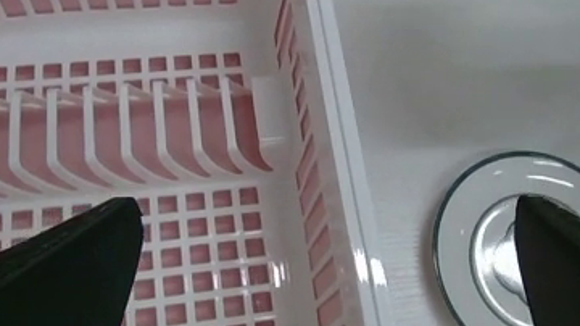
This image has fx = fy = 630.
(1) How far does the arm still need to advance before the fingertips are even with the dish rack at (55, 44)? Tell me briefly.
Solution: 28.8 cm along the approach axis.
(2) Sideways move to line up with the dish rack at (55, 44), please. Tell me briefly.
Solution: It's 22.2 cm to the left.
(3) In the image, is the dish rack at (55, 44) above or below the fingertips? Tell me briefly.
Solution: In the image, the dish rack at (55, 44) is above the fingertips.
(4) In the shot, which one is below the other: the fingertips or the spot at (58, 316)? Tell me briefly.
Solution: In the shot, the spot at (58, 316) is below the fingertips.
